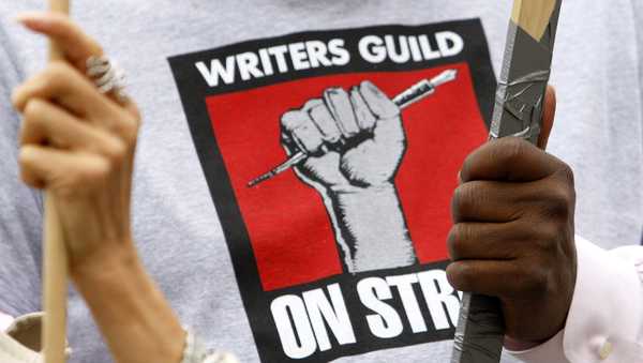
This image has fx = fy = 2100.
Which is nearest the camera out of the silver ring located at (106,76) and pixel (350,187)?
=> silver ring located at (106,76)
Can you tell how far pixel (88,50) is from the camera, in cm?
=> 107.4
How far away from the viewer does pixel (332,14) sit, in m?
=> 1.564
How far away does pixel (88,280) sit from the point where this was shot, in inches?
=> 43.8
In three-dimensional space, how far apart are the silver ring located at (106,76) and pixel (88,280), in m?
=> 0.111
